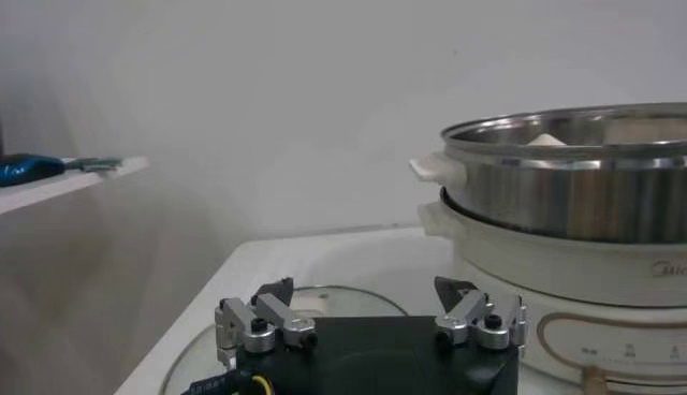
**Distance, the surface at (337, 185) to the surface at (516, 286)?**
about 17.6 inches

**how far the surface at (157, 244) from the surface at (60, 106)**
about 13.1 inches

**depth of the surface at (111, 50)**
about 26.1 inches

